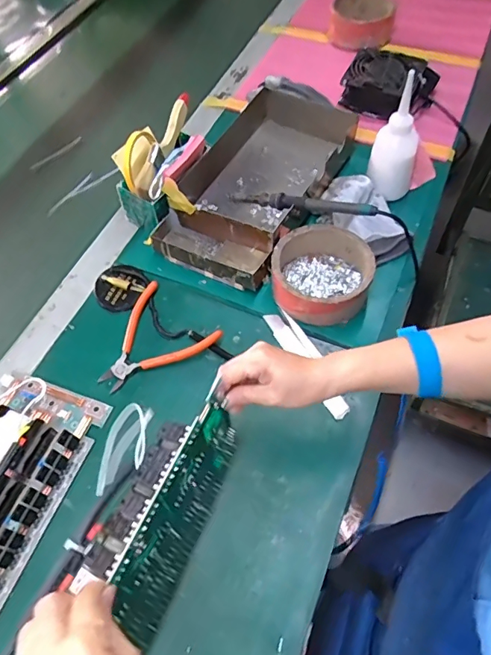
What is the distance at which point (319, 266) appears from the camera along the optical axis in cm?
61.7

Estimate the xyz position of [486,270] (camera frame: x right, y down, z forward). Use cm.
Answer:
(64.5, -15.3, 125.2)

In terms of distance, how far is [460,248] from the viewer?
126.8 centimetres

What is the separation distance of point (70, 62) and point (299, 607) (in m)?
1.246

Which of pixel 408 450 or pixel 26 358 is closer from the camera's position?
pixel 26 358

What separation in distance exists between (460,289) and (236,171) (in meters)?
0.763

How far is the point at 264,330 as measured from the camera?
1.903ft

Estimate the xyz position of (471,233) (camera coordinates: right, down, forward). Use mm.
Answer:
(613, -257, 1270)

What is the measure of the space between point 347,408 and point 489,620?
29.8cm

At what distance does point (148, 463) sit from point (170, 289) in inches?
11.71

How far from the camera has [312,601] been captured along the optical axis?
0.423 meters

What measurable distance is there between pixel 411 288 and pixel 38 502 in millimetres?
501

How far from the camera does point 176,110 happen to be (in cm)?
66.9

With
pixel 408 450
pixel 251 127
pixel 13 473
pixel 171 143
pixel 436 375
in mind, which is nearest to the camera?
pixel 436 375

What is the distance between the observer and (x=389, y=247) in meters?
0.616

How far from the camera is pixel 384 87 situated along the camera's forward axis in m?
0.747

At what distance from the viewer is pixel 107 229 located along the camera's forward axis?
26.20 inches

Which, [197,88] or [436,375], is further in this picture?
[197,88]

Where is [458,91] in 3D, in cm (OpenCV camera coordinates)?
(36.2, -40.1, 79.3)

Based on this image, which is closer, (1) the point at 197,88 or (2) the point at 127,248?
(2) the point at 127,248

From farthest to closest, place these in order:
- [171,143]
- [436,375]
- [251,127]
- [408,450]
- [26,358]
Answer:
[408,450] → [251,127] → [171,143] → [26,358] → [436,375]

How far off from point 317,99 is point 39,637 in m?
0.740

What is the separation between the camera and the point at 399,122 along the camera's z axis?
0.606 m
